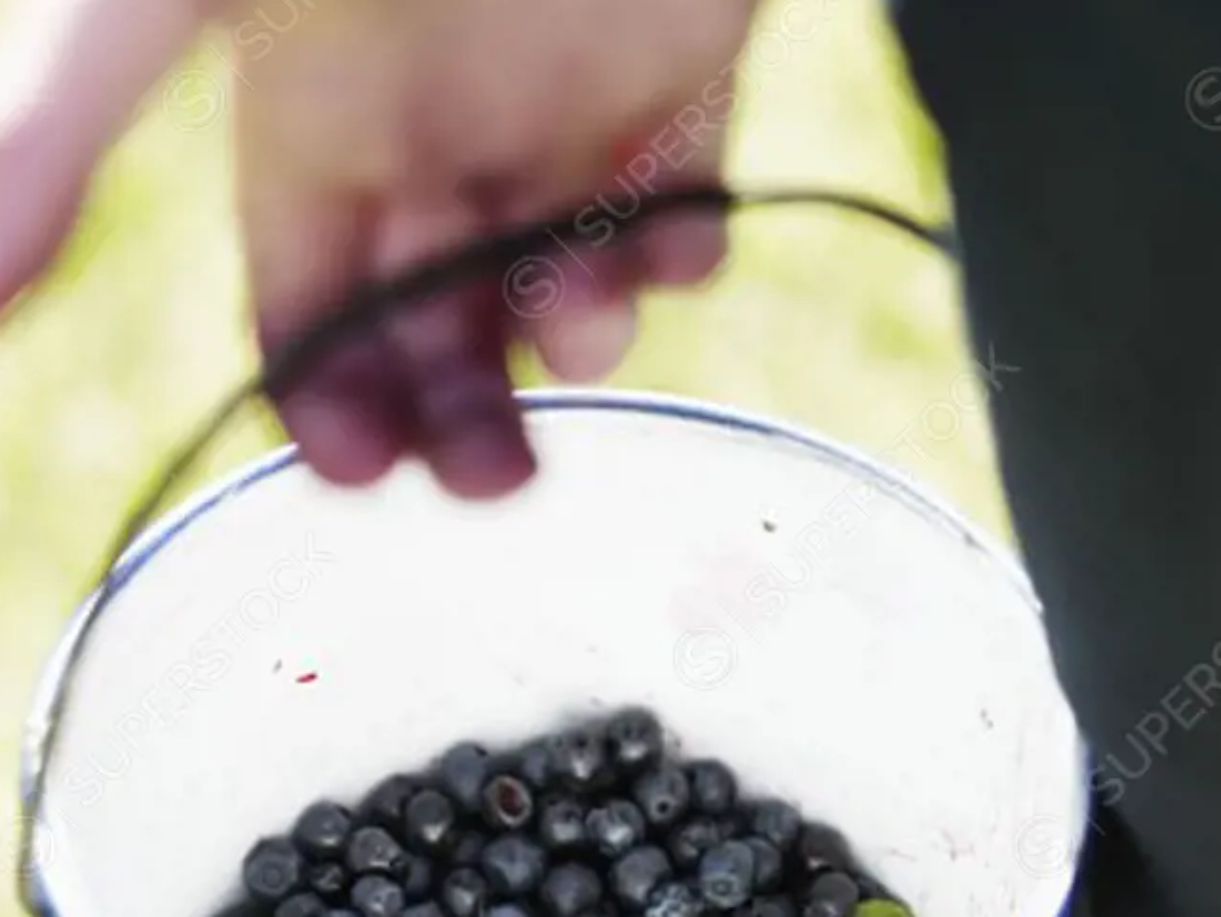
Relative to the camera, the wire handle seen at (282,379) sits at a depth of 0.58 meters.
